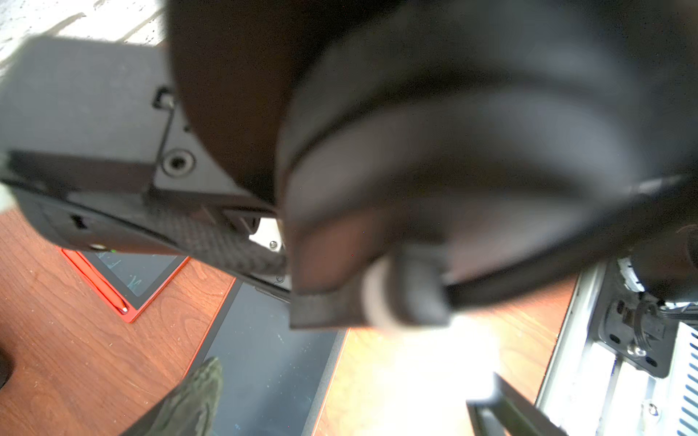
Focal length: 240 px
Q: My fingers vs the tablet @ (x=280, y=364): how far apart, left to right, in mm?
A: left: 66
Q: how far do the fingers have to go forward to get to the tablet @ (x=280, y=364)
Give it in mm.
A: 101
Q: vertical gripper-frame offset to the tablet @ (x=280, y=364), in mm?
A: down: 146
